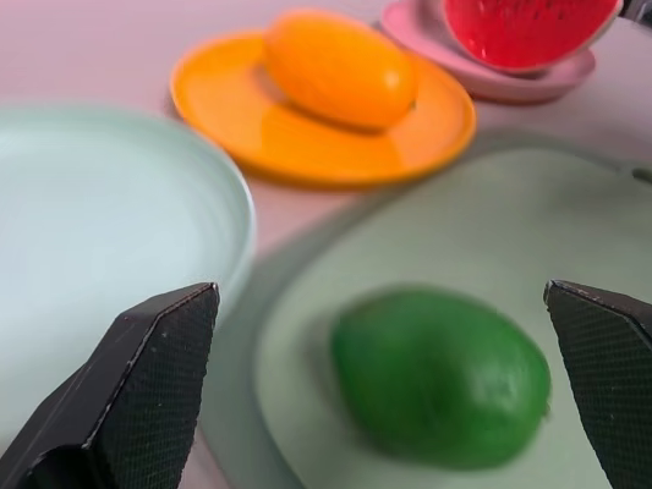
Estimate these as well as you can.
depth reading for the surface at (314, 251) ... 9 inches
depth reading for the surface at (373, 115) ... 12 inches
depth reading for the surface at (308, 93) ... 12 inches
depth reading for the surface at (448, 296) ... 6 inches
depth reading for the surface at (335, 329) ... 6 inches
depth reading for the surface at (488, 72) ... 16 inches
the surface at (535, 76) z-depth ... 16 inches
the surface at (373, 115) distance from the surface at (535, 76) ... 8 inches
